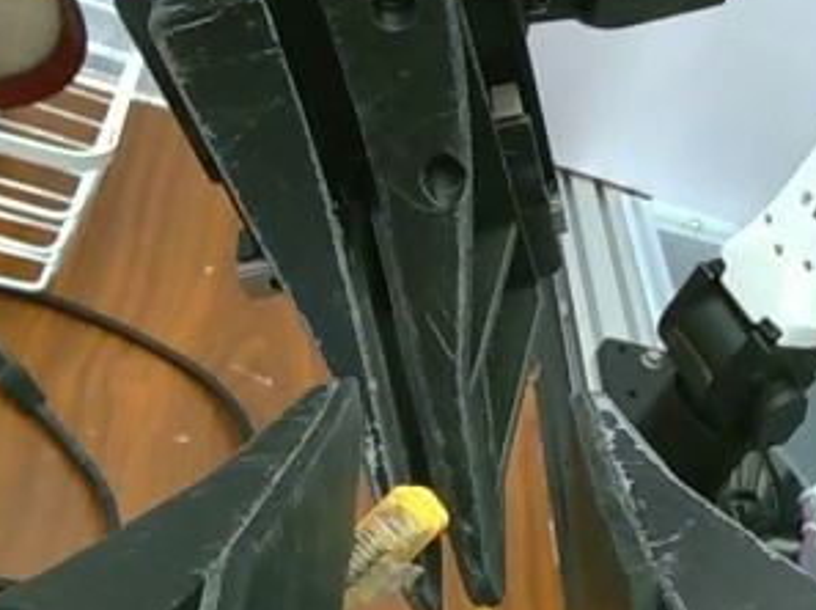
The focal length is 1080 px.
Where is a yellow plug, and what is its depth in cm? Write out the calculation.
Position in the image: (408, 517)
Edge pixels: (356, 602), (424, 489)
Size in the image = √((424 − 356)² + (602 − 489)²) = 132 px
True size ≈ 2.0 cm
Distance = focal length × true size / size in the image = 1080 × 2.0 / 132 = 16.4 cm
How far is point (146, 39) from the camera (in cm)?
19.3
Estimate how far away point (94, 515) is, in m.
0.488
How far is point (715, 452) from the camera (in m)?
0.604
